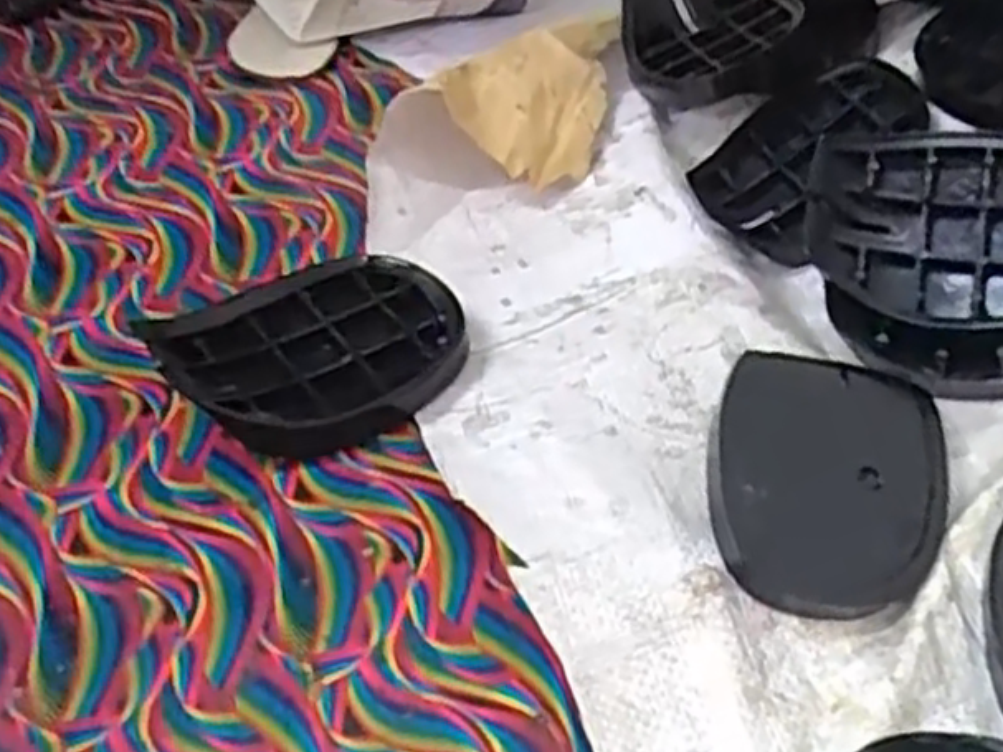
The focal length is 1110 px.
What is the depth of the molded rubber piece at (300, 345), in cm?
45.9
